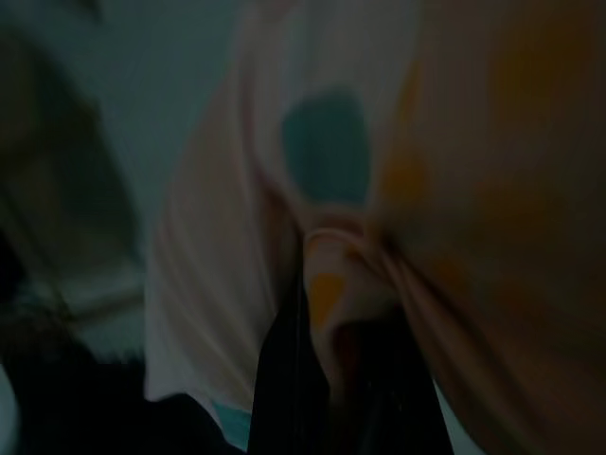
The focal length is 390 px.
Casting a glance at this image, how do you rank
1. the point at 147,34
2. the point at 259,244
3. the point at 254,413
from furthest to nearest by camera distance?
the point at 147,34, the point at 259,244, the point at 254,413

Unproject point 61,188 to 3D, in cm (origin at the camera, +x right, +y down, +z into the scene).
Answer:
(-58.8, -9.3, 91.7)

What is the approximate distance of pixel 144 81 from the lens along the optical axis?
0.824 metres

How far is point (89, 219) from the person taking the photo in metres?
0.936

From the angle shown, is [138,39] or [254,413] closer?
[254,413]

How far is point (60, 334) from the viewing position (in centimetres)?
132.1

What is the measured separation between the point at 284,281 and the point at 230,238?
0.023 m

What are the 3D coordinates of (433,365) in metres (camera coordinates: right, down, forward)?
(0.023, 0.025, 0.069)

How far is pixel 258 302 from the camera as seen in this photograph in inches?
3.80

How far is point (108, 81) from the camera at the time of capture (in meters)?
0.831

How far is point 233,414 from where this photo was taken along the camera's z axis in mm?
115

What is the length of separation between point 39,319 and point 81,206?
0.599 m

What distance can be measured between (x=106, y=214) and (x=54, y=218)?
0.170 m

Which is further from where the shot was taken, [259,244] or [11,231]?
[11,231]

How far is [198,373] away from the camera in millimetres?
127

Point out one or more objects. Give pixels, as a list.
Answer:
- pillow (330, 190)

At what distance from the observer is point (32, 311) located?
3.993 ft

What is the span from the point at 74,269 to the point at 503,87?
118.1cm
